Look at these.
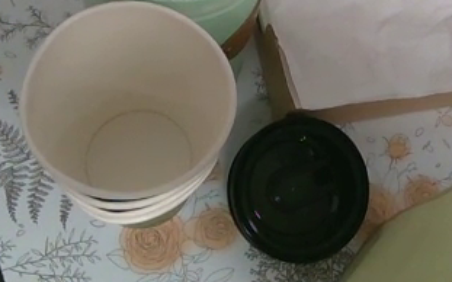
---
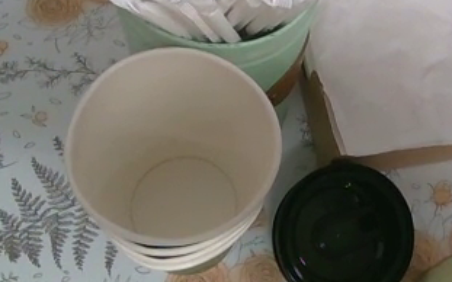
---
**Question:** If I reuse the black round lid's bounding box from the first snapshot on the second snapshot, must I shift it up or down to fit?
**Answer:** Down.

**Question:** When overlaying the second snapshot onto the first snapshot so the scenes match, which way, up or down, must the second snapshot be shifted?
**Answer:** Up.

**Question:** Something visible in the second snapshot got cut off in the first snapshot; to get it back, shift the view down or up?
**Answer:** Up.

